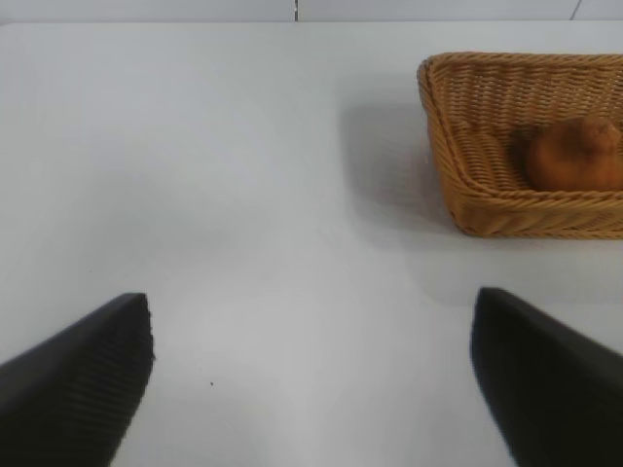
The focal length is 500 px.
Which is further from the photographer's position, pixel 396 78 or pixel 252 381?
pixel 396 78

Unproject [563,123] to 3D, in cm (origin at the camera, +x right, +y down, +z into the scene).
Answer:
(22.5, -8.9, 46.4)

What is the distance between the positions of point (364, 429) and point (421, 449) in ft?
0.12

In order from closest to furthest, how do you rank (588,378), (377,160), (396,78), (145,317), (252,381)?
(588,378) < (145,317) < (252,381) < (377,160) < (396,78)

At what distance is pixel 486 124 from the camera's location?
52.6 cm

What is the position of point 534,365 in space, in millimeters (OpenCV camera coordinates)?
(41, 27, 95)

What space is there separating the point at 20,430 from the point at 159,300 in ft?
1.09

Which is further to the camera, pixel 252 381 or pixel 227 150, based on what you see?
pixel 227 150

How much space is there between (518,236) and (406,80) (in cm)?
25.3

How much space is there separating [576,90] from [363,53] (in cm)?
24.9

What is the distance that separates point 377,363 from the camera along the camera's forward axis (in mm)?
364

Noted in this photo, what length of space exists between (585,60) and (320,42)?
0.31 metres

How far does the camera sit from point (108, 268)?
0.41 metres

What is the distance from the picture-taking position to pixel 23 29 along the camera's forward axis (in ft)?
2.07

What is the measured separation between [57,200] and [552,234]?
17.04 inches

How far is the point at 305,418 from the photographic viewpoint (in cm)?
33.7

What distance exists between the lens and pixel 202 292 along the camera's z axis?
39.8 centimetres

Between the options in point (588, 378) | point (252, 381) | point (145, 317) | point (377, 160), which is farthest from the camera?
point (377, 160)

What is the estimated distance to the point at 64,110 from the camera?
53.8cm

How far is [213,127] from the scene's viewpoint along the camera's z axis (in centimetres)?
53.0

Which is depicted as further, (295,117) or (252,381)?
(295,117)

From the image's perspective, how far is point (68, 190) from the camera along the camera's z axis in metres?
0.46

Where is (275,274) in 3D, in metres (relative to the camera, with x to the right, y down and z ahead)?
(-0.034, 0.044, 0.411)
